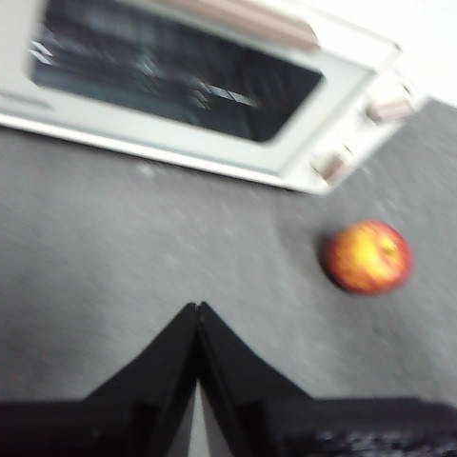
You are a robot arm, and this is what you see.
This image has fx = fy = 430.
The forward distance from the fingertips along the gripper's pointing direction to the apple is 10.7 inches.
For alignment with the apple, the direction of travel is right.
